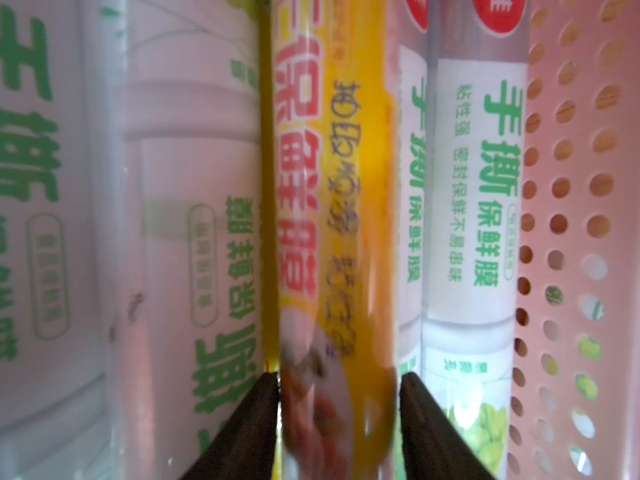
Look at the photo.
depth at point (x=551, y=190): 0.112 m
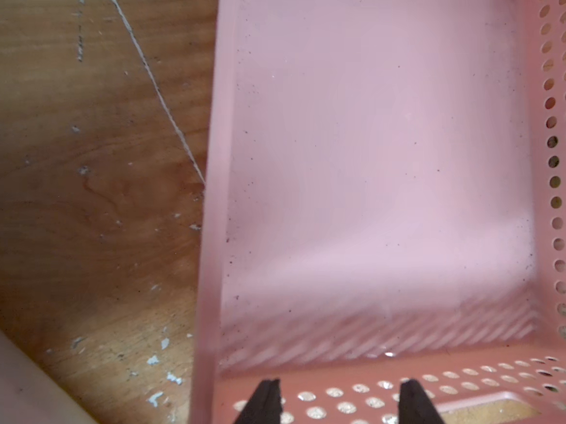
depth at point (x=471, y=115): 0.227 m
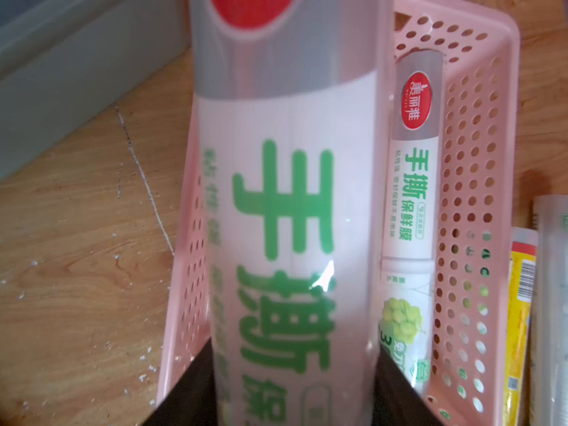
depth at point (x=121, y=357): 0.226 m
